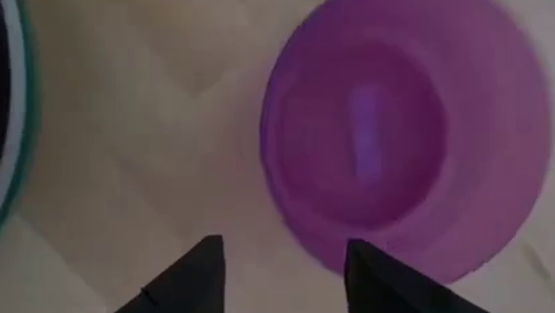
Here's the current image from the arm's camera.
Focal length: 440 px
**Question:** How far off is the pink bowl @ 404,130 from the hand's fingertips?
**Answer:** 5.1 in

